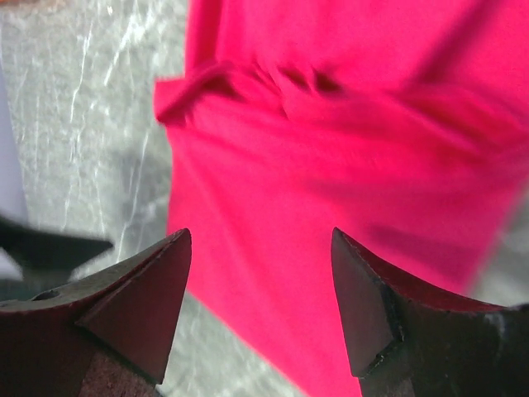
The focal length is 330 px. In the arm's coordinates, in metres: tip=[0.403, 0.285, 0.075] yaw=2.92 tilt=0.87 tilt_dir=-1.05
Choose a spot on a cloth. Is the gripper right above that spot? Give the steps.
Cloth: pixel (369, 119)
Where the gripper would land: (310, 213)
Error right in the image ≈ 0.033 m
Error up in the image ≈ 0.052 m
Image right, in the arm's axes = (cos(yaw), sin(yaw)) = (cos(2.92), sin(2.92)) = (-0.976, 0.220)
Image up, in the arm's axes = (-sin(yaw), cos(yaw)) = (-0.220, -0.976)
Move = error right × image right + error up × image up = 0.033 × (-0.976, 0.220) + 0.052 × (-0.220, -0.976) = (-0.044, -0.043) m
Goal = tip + move = (0.403, 0.285) + (-0.044, -0.043) = (0.359, 0.242) m
Distance to move = √((-0.044)² + (-0.043)²) = 0.062 m
Lined up (within 0.02 m)? 0.062 ≥ 0.02, so no
